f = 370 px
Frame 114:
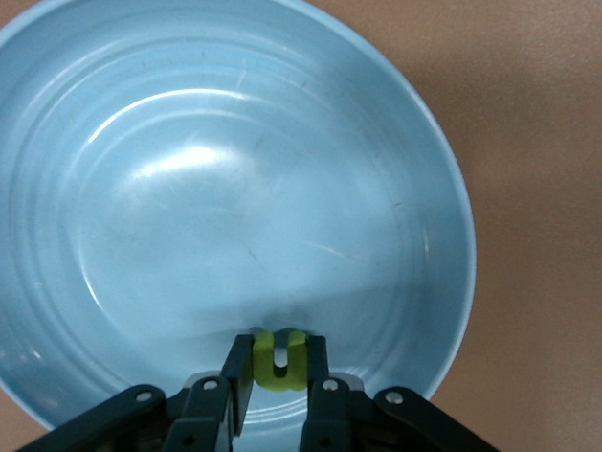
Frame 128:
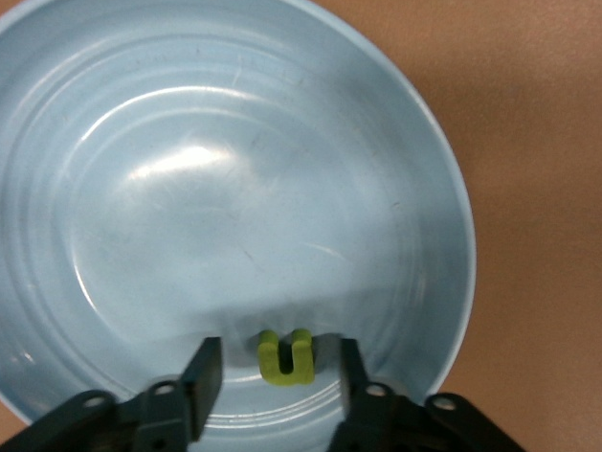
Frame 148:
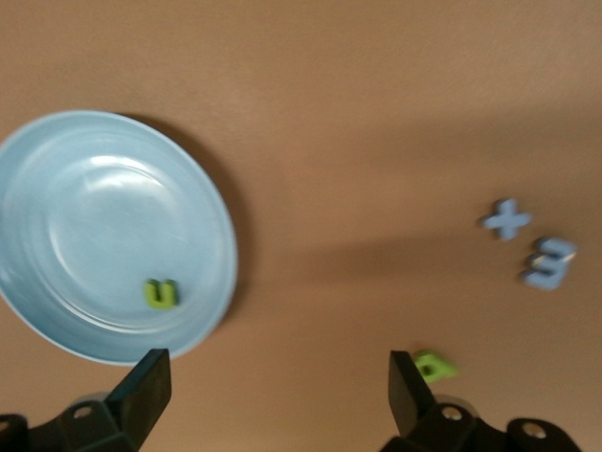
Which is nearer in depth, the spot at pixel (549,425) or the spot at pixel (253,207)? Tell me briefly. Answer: The spot at pixel (549,425), it seems.
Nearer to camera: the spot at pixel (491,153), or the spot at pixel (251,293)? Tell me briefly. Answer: The spot at pixel (491,153) is in front.
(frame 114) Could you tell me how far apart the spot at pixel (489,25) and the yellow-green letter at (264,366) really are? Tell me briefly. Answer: My estimate is 15.1 cm.
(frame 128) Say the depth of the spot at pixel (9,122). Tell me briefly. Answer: Close to 13.4 cm.
